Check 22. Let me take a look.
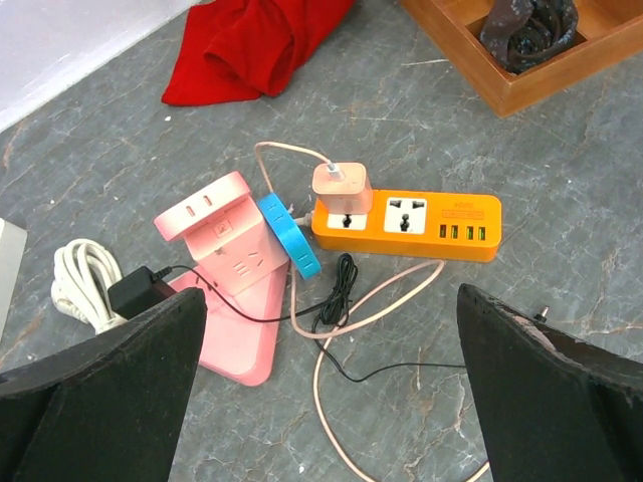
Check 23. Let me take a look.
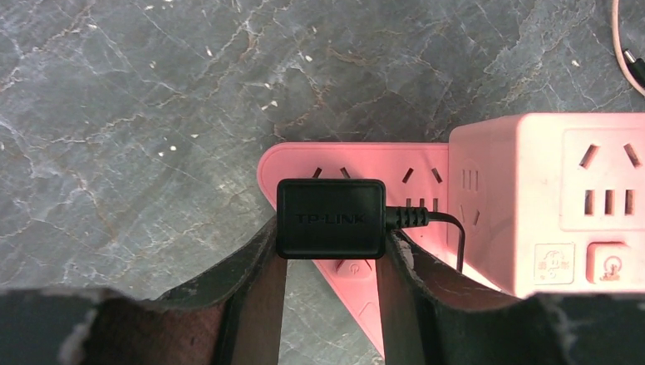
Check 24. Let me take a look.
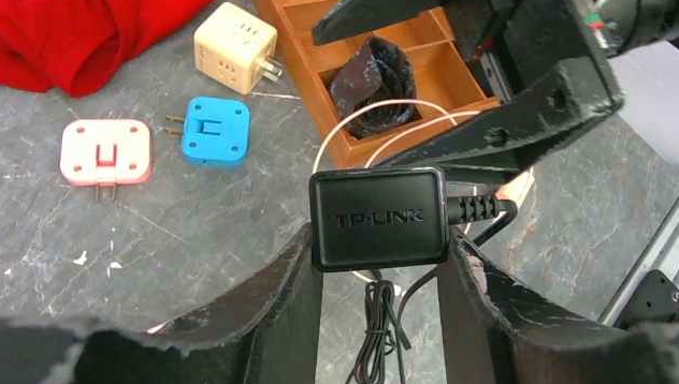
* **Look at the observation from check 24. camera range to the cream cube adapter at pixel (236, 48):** 43 cm
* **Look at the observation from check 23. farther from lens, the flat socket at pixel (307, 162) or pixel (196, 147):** Pixel (196, 147)
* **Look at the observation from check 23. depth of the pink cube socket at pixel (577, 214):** 11 cm
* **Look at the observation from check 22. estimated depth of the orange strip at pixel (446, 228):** 36 cm
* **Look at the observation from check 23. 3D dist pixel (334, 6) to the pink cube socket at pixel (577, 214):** 16 cm
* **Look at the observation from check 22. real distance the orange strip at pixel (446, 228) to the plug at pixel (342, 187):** 9 cm
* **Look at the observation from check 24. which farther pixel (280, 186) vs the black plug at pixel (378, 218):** Pixel (280, 186)
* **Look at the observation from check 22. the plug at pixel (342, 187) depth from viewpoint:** 34 cm
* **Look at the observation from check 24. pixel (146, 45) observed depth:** 46 cm
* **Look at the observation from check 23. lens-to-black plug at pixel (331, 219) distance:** 11 cm
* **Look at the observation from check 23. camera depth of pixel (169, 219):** 21 cm
